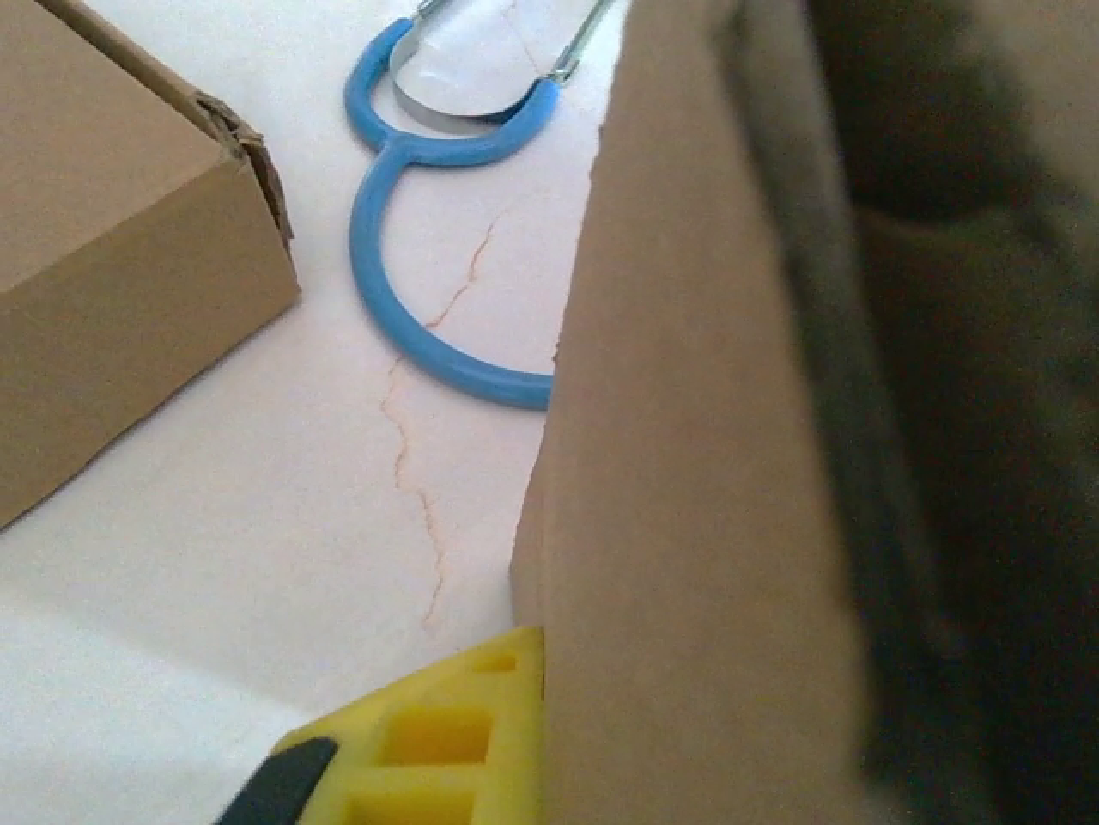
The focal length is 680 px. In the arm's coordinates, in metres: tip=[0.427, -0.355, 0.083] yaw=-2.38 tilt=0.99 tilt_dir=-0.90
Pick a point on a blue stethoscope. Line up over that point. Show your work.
Blue stethoscope: at (364, 258)
Going straight down, the gripper lands at: (524, 715)
Error right in the image ≈ -0.049 m
Error up in the image ≈ 0.118 m
Image right, in the arm's axes = (cos(yaw), sin(yaw)) = (cos(-2.38), sin(-2.38)) = (-0.724, -0.690)
Image up, in the arm's axes = (-sin(yaw), cos(yaw)) = (0.690, -0.724)
Move = error right · image right + error up · image up = -0.049 · (-0.724, -0.690) + 0.118 · (0.690, -0.724) = (0.117, -0.052) m
Target = tip + move = (0.427, -0.355) + (0.117, -0.052) = (0.544, -0.407) m
Distance to move = √(0.117² + (-0.052)²) = 0.128 m
Lined up before moving (within 0.02 m)? 0.128 ≥ 0.02, so no
